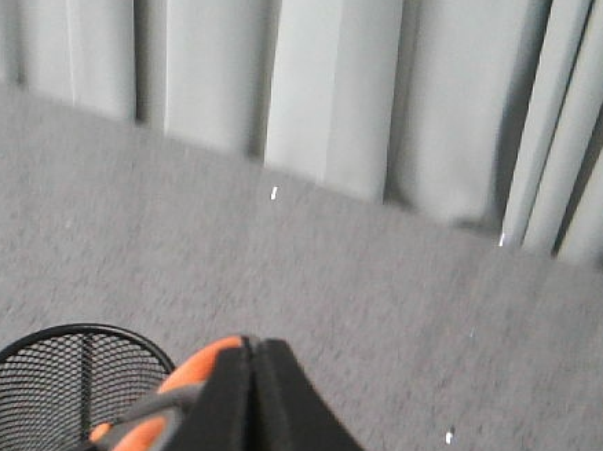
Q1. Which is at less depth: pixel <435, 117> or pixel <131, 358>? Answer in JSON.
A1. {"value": "pixel <131, 358>"}

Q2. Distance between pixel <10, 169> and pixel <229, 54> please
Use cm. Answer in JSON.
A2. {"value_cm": 24.3}

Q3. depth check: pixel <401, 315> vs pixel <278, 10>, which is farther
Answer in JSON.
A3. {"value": "pixel <278, 10>"}

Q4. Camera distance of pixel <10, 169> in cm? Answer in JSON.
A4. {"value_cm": 62.4}

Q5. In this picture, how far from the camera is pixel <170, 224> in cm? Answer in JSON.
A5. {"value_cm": 59.2}

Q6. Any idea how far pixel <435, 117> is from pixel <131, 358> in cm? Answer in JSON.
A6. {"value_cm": 45.3}

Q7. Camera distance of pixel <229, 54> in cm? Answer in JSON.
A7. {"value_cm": 68.0}

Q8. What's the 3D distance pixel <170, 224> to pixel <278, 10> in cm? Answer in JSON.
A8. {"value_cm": 24.6}

